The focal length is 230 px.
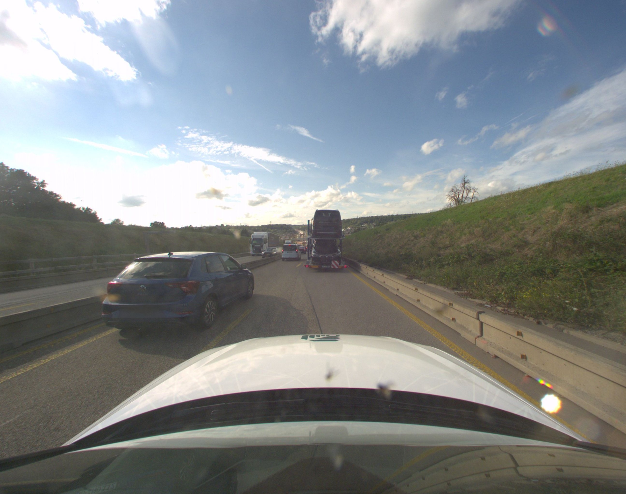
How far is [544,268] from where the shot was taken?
20.7 ft

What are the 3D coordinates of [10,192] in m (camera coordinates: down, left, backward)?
(-13.50, 79.41, -60.49)

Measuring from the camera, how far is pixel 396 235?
32.9 metres

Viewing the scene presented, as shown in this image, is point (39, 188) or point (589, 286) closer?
point (589, 286)

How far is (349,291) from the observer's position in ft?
26.0

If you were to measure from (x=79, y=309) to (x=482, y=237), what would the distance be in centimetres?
1896

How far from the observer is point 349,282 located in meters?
10.1

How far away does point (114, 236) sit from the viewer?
197 feet

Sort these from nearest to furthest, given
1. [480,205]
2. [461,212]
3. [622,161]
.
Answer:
[622,161]
[480,205]
[461,212]

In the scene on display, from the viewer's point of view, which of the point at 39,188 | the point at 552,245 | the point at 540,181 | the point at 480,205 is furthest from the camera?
the point at 39,188

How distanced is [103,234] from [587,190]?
80.1 metres

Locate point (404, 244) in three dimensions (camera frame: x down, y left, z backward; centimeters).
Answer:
(-14, -877, -2369)

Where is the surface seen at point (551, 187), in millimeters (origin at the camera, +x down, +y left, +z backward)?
(-4071, -16470, -16463)

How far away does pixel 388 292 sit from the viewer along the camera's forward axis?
7.73 meters

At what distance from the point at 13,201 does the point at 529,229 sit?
10069 centimetres

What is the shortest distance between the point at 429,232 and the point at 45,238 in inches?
2522

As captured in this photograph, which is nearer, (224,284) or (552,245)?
(224,284)

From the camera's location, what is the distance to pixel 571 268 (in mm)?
5286

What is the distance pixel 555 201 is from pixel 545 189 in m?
3.67

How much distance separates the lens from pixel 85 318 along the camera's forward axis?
4.68 meters

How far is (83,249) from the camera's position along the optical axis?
46.9 m

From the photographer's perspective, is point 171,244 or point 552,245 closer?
point 552,245

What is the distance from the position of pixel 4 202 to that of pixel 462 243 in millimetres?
99678
